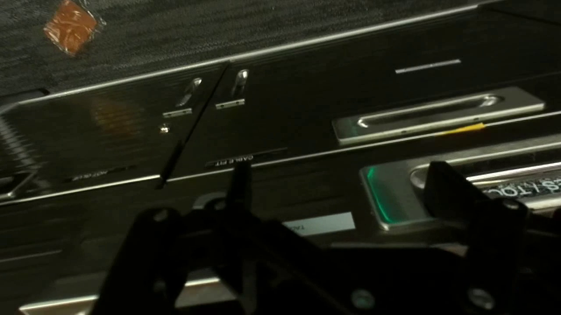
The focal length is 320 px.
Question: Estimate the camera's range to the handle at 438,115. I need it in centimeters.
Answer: 31.6 centimeters

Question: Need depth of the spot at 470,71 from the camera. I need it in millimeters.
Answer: 387 millimeters

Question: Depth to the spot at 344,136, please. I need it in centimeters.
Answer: 31.4 centimeters

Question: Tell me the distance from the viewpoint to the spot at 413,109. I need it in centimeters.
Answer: 33.6 centimeters

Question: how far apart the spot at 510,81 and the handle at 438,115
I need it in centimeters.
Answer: 10.5 centimeters

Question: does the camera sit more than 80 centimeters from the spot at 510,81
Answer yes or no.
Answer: no

